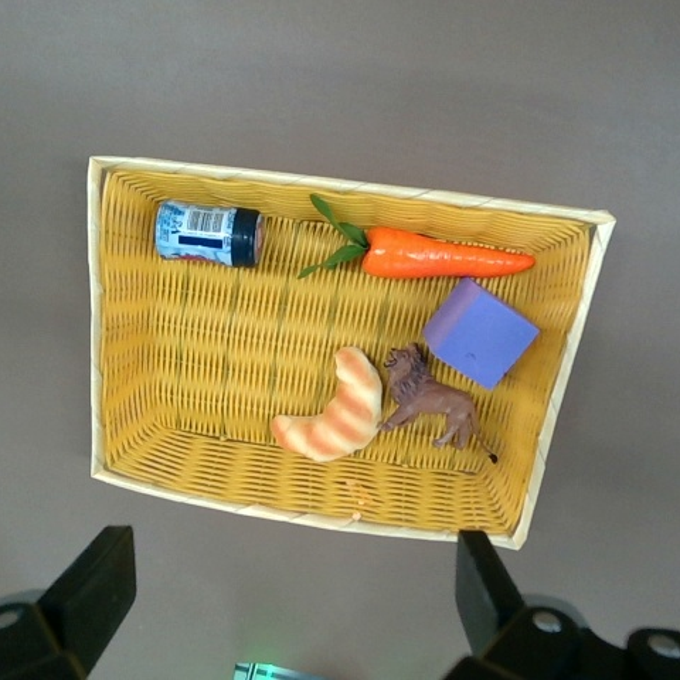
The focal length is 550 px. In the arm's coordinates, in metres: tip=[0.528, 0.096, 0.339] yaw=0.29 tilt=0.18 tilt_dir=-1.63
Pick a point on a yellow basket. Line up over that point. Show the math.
Yellow basket: pixel (207, 350)
Spot straight below the gripper: (344, 304)
Offset right in the image ≈ -0.127 m
Offset up in the image ≈ -0.045 m
Image right, in the arm's axes = (cos(yaw), sin(yaw)) = (cos(0.29), sin(0.29)) = (0.958, 0.286)
Image up, in the arm's axes = (-sin(yaw), cos(yaw)) = (-0.286, 0.958)
Move = offset right · image right + offset up · image up = -0.127 · (0.958, 0.286) + (-0.045) · (-0.286, 0.958) = (-0.109, -0.079) m
Goal = tip + move = (0.528, 0.096) + (-0.109, -0.079) = (0.419, 0.017) m
Length of the move = √((-0.109)² + (-0.079)²) = 0.135 m
Lined up before the move (within 0.02 m)? 0.135 ≥ 0.02, so no
